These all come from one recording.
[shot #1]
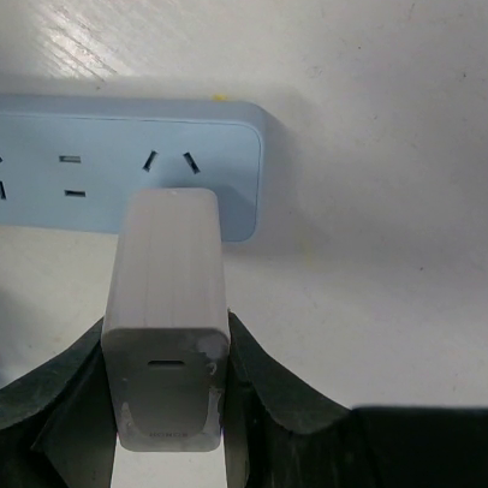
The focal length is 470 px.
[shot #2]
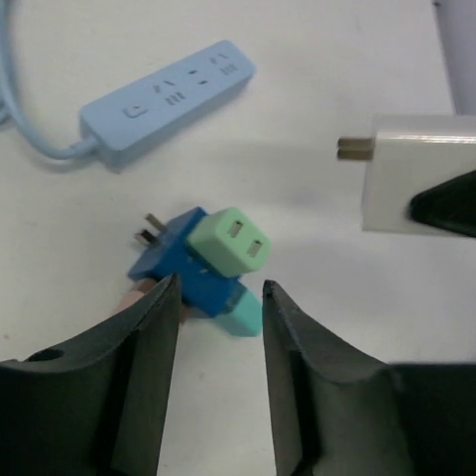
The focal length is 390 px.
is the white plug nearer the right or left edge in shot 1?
left

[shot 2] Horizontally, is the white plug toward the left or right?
right

